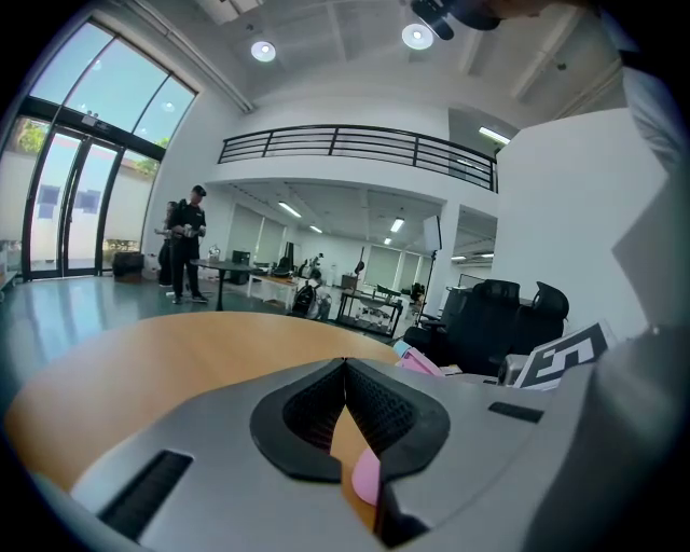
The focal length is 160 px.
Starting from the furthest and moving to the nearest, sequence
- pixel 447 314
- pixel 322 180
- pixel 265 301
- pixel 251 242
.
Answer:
pixel 251 242
pixel 265 301
pixel 322 180
pixel 447 314

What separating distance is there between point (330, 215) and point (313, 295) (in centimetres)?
274.4

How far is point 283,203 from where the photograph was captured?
11.207 feet

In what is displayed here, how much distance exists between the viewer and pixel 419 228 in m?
3.577

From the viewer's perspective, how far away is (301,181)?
7.335 feet

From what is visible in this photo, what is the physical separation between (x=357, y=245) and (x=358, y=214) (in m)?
1.027

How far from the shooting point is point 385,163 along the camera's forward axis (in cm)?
191.0

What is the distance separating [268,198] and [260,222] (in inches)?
39.55

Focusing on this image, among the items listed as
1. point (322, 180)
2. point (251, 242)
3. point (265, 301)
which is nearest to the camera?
point (322, 180)

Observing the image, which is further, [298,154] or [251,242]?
[251,242]

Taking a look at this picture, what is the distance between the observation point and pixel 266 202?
405.9 cm

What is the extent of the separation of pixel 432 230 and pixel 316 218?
11.619 ft

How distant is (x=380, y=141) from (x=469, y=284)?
308.2cm

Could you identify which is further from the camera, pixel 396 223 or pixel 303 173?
pixel 396 223

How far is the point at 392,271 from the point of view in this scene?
14.687 ft

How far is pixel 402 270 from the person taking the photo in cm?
441.4

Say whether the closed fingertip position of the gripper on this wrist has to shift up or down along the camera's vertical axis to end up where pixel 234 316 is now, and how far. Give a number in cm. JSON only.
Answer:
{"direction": "down", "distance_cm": 7.8}

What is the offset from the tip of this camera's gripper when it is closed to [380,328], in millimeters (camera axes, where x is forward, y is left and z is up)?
(2334, -543, -718)

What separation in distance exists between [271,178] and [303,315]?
2.210 meters

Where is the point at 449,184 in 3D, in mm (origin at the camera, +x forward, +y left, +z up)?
(1778, -1394, 1260)

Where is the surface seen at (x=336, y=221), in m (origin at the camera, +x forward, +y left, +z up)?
(4.296, 0.211, 1.571)

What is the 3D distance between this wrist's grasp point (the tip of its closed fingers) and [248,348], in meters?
0.380

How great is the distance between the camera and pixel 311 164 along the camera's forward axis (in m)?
2.081

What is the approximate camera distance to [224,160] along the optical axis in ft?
8.161

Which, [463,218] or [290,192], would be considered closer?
[463,218]

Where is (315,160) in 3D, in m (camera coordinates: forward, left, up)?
(2.067, 0.431, 1.755)

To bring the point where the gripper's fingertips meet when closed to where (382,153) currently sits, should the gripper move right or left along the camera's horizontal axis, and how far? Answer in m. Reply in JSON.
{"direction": "right", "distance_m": 0.547}
